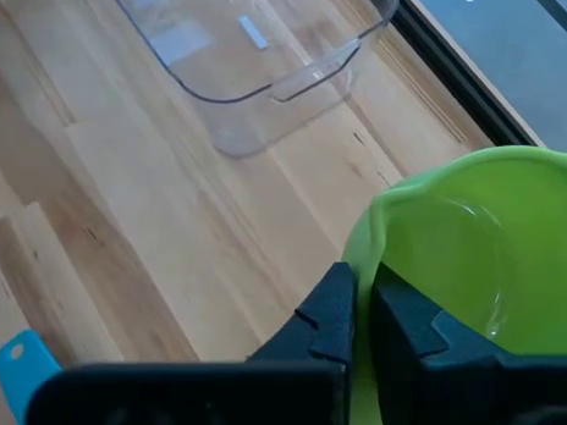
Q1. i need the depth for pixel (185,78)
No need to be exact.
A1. About 37 centimetres.

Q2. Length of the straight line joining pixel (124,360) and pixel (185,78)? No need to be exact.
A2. About 24 centimetres.

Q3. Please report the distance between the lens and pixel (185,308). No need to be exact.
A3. About 31 centimetres.

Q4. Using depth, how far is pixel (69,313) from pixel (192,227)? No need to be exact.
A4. About 11 centimetres.

